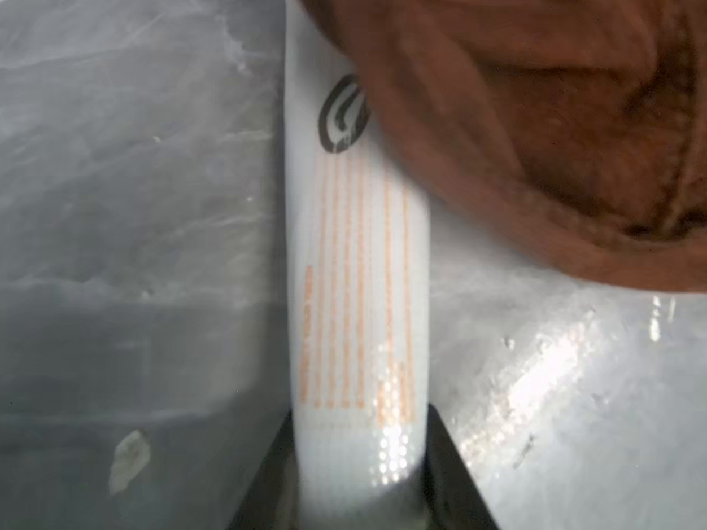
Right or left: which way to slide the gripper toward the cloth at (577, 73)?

Pretty sure it's right.

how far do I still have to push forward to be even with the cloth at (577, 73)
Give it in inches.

Around 1.7 in forward.

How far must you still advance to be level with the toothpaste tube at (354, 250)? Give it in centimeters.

That'd be 1.0 cm.

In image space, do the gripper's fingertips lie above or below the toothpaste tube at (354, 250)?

In the shot, the gripper's fingertips are below the toothpaste tube at (354, 250).

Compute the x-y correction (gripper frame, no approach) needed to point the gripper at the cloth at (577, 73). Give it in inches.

It's 2.2 in right and 2.9 in up.

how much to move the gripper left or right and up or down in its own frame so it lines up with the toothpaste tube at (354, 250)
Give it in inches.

Go 0.2 in left and 1.6 in up.

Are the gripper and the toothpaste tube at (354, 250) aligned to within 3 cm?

No

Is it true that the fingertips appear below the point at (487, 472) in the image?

No.

